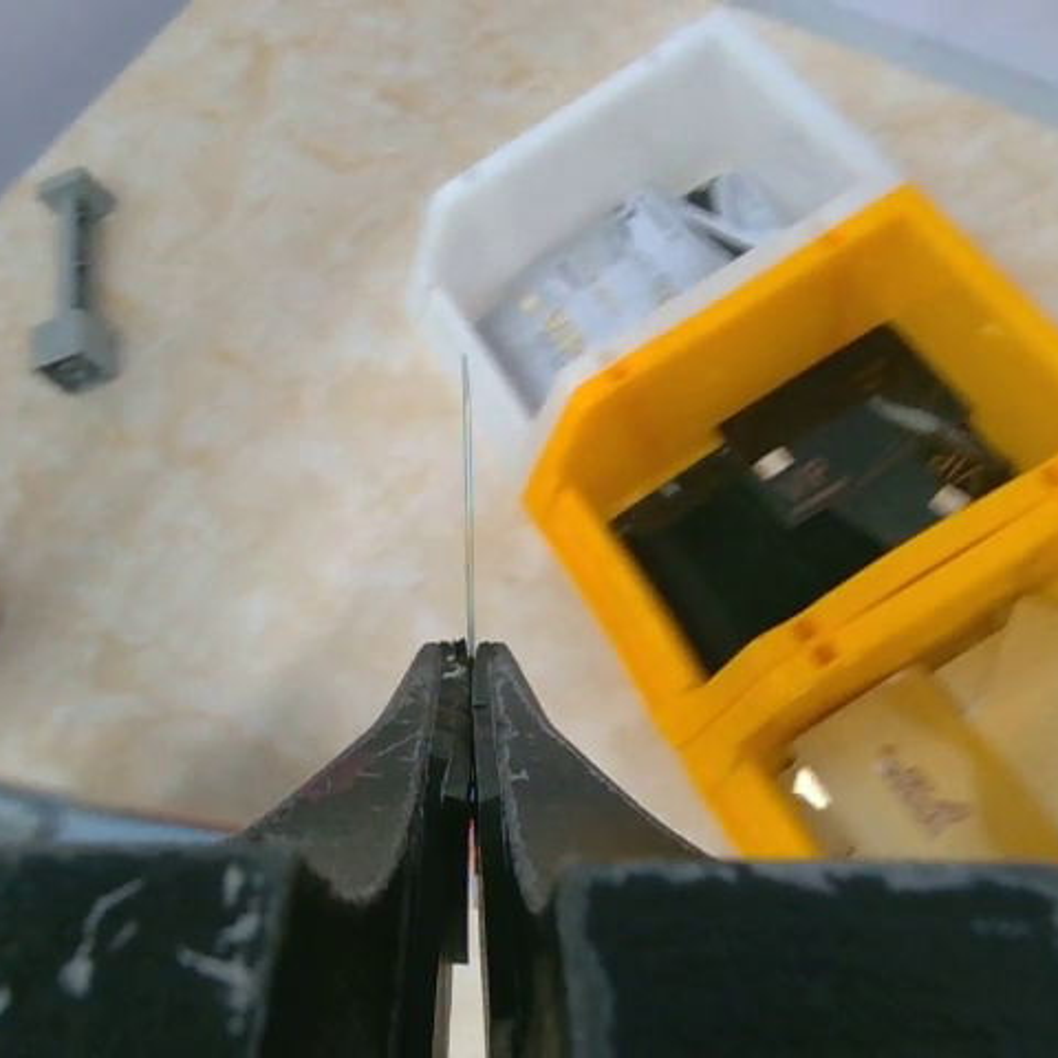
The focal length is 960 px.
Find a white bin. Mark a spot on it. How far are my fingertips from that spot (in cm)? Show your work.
Where the fingertips would meet: pixel (469, 667), depth ≈ 14.9 cm
White bin: pixel (704, 111), depth ≈ 41.1 cm
Forward = object depth - fingertip depth = 41.1 - 14.9 = 26.2 cm
Right of the fingertips ≈ 9.5 cm
Down from the fingertips ≈ -20.4 cm
Total distance = √(forward² + right² + down²) = √(26.2² + 9.5² + (-20.4)²) = 34.5 cm
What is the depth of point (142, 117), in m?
0.599
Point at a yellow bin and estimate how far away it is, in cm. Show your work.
Location: (893, 270)
Opposite edges: (583, 594), (1036, 312)
Span in pixels = √((1036 - 583)² + (594 - 312)²) = 534 px
Real span ≈ 17.9 cm
Depth = focal length × real span / span in pixels = 960 × 17.9 / 534 = 32.2 cm
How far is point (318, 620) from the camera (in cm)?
43.4
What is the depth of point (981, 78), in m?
0.433
